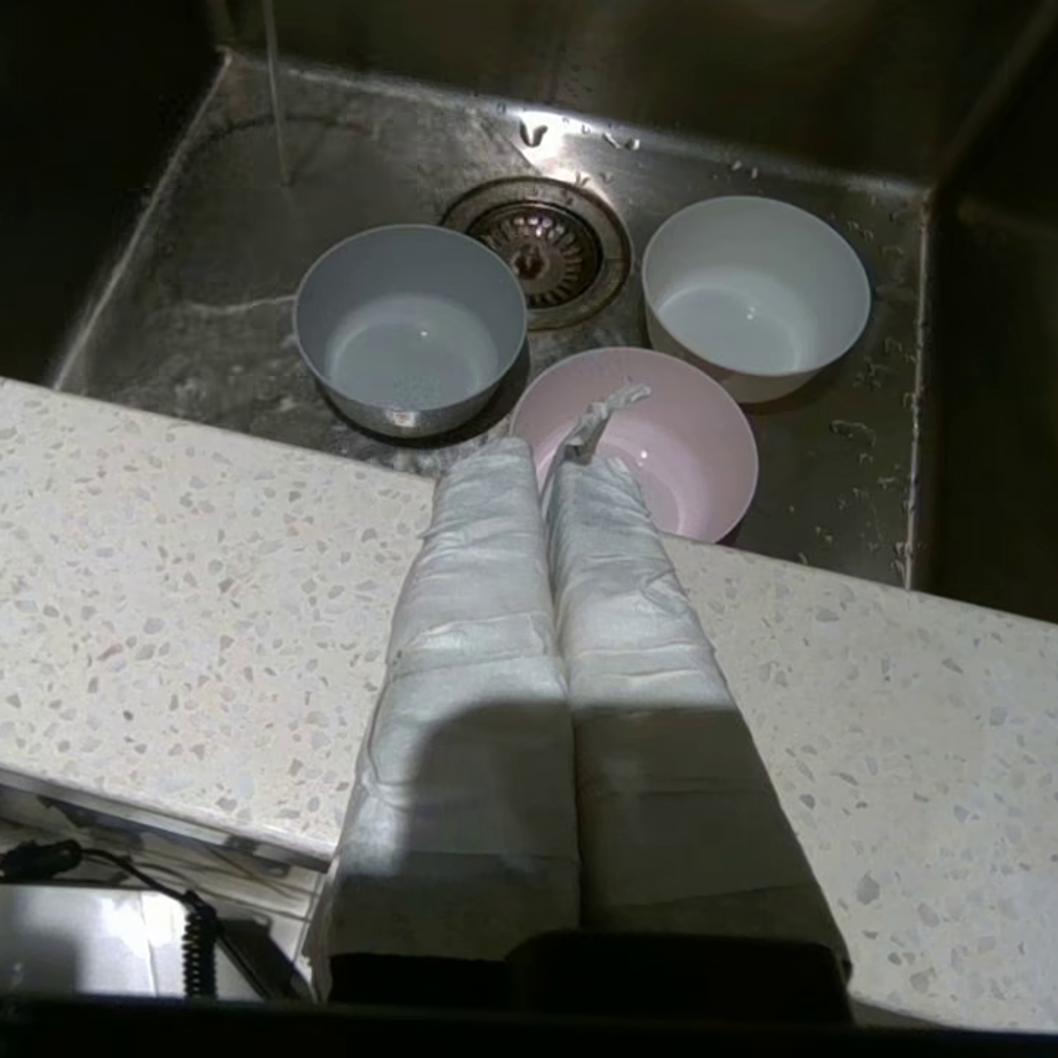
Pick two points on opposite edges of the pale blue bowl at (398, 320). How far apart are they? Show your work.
Actual size: about 11.6 cm
Endpoints: (317, 260), (493, 390)
Apparent size = sqrt((493 - 317)^2 + (390 - 260)^2) = 219 px
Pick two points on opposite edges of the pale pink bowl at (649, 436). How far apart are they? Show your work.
Actual size: about 12.1 cm
Endpoints: (528, 390), (757, 478)
Apparent size = sqrt((757 - 528)^2 + (478 - 390)^2) = 245 px
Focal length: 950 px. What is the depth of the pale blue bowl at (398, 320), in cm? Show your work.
Depth = focal length * actual size / apparent size = 950 * 11.6 / 219 = 50.3 cm
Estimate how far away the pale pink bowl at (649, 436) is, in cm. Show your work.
Depth = focal length * actual size / apparent size = 950 * 12.1 / 245 = 46.9 cm
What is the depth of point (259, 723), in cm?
21.4
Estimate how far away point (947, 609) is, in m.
0.230
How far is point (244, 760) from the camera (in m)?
0.210
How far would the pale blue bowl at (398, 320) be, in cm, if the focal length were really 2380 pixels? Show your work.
Depth = focal length * actual size / apparent size = 2380 * 11.6 / 219 = 126.1 cm
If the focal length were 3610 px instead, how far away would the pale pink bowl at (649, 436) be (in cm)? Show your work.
Depth = focal length * actual size / apparent size = 3610 * 12.1 / 245 = 178.3 cm
